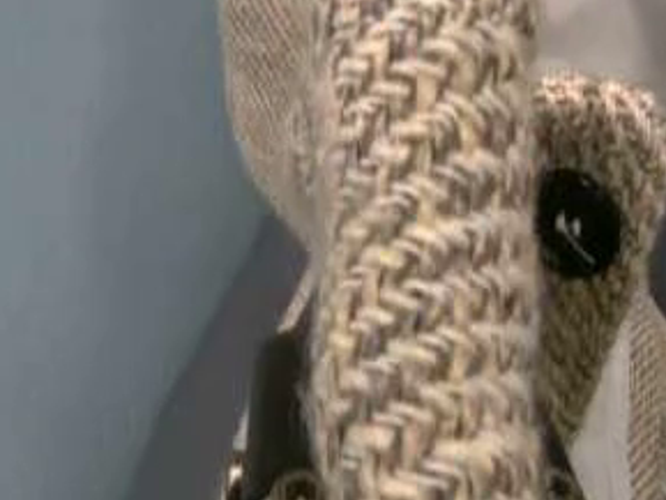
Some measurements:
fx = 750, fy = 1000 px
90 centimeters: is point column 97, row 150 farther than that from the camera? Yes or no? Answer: No.
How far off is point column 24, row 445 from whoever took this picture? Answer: 54.8 centimeters.
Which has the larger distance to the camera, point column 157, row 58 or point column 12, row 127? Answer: Point column 157, row 58.
